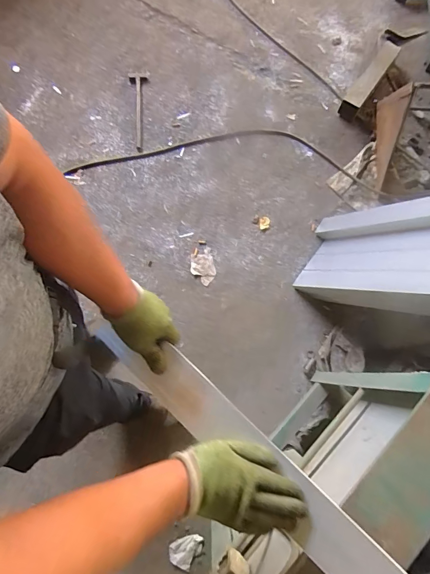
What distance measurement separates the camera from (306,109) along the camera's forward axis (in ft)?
4.910

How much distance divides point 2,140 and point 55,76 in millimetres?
1539

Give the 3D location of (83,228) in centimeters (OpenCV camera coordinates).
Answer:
(-16.5, -7.4, 46.7)

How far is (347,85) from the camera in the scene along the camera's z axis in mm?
1466

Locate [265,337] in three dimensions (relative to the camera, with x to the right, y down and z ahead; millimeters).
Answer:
(184, 186, 1366)

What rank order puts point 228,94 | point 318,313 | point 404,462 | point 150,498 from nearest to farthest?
point 150,498
point 404,462
point 318,313
point 228,94

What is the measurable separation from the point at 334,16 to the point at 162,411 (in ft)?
5.693

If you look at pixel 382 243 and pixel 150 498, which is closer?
pixel 150 498

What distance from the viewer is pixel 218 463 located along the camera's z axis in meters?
0.521

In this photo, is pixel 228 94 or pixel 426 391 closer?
pixel 426 391

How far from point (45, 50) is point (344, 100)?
1.294m

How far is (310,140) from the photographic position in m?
1.482

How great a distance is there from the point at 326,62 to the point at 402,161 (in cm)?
52.2

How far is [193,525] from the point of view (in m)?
1.221

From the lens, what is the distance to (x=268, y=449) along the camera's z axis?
568 mm

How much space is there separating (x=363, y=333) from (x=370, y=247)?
32.9 cm

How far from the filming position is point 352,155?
1.442 meters

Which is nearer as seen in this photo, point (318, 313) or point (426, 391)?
point (426, 391)

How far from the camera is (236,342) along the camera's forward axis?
1362 mm

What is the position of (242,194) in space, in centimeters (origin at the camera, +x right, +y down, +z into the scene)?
(10.8, -36.1, 145.8)

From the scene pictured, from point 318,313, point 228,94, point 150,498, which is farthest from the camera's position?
point 228,94

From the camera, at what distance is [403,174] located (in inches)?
56.04

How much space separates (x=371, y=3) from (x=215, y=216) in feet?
3.652
